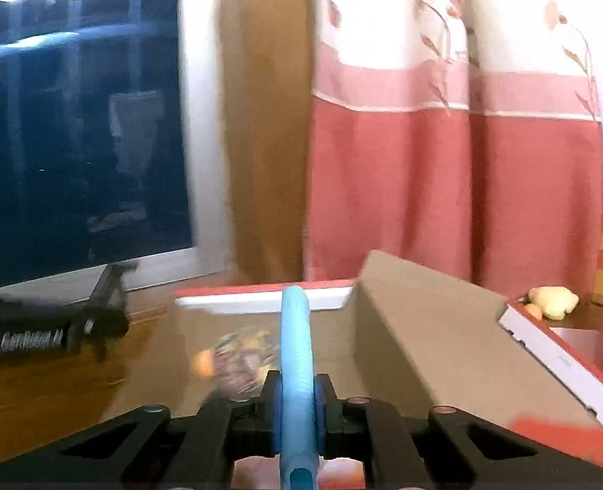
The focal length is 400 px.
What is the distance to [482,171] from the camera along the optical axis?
59.8cm

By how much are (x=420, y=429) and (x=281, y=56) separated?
51.3 centimetres

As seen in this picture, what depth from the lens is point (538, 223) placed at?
594 millimetres

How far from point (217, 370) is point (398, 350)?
212 millimetres

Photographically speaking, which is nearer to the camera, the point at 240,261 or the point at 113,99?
the point at 113,99

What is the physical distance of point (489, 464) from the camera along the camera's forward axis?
0.191ft

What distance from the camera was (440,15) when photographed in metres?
0.48

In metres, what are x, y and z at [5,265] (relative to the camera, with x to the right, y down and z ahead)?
(-0.437, 0.017, 0.469)

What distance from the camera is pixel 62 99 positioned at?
0.47 m

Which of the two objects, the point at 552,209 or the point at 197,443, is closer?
the point at 197,443

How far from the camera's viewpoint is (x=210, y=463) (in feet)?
0.20

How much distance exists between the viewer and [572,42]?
458 mm

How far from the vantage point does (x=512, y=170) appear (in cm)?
57.2

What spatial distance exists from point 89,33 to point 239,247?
413mm

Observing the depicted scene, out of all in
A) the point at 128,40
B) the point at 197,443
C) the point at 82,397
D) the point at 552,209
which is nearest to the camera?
the point at 197,443

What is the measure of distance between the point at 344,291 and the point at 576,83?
1.629 ft

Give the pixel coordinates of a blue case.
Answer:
(294, 374)

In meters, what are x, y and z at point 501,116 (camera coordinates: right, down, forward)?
(0.311, -0.209, 0.546)
